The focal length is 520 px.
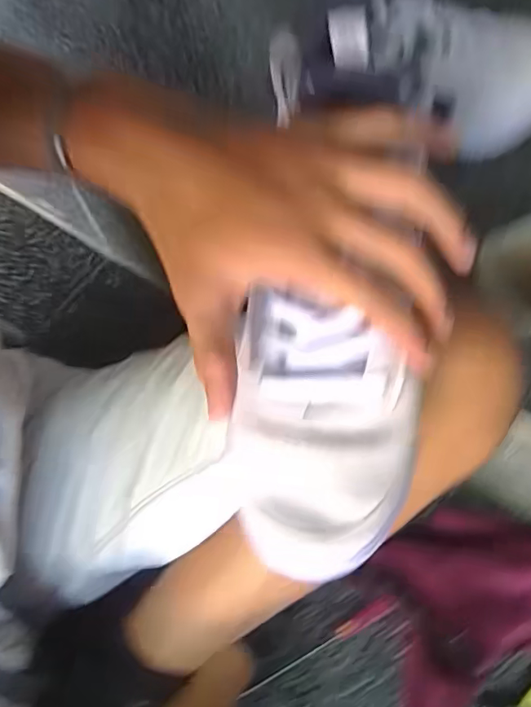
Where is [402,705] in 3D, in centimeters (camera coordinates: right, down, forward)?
(12.6, 32.8, 41.2)

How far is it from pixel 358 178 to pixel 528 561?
404mm

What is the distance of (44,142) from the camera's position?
29.3 cm

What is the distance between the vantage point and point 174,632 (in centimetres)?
38.3

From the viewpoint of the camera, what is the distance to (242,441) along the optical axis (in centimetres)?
27.4

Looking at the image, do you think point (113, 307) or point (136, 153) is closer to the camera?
point (136, 153)

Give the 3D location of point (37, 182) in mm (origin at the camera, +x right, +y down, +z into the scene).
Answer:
(-241, -172, 659)

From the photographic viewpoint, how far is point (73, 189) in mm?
644

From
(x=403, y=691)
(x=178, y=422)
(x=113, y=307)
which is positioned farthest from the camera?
(x=113, y=307)

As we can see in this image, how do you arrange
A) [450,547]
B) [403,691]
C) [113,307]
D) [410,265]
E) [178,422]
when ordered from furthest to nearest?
[113,307], [450,547], [403,691], [178,422], [410,265]

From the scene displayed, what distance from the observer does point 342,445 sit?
0.842 ft

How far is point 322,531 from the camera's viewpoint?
240mm

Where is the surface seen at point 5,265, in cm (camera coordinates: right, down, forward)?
(-31.2, -9.3, 72.4)

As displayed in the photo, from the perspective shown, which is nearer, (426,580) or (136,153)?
(136,153)

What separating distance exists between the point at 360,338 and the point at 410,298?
0.031m

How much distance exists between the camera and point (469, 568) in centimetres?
45.8

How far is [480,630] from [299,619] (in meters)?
0.175

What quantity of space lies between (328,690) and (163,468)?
273 millimetres

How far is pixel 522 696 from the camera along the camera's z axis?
0.403 meters

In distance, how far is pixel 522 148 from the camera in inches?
21.50

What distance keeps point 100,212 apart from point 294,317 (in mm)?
432

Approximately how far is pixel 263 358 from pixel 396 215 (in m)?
0.096

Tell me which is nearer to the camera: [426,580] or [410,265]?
[410,265]
